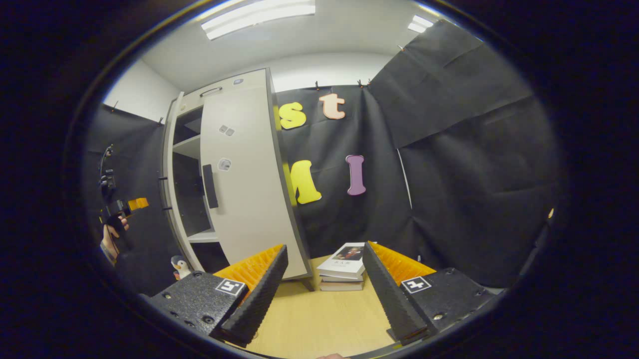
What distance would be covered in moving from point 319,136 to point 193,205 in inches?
36.58

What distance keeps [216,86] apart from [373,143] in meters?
1.057

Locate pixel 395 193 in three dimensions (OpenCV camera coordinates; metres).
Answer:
(0.533, 0.080, 1.056)

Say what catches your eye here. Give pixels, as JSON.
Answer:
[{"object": "wooden table", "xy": [319, 319]}, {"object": "penguin toy", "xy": [179, 267]}]

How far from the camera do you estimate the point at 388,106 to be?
1000 mm

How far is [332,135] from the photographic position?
1081mm

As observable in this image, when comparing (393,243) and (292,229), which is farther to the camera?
(393,243)

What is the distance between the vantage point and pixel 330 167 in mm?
1054

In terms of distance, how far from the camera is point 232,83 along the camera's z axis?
1.625ft

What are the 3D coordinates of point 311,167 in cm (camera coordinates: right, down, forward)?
(-5.8, -11.7, 104.6)

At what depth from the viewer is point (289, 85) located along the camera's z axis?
1184mm

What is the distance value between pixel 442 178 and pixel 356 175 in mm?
572

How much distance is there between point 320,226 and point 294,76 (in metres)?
1.538

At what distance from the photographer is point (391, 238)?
1056 millimetres

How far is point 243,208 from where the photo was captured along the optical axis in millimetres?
473

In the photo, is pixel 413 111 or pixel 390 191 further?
pixel 390 191

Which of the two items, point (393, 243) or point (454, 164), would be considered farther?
point (393, 243)

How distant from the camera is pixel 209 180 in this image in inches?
17.50
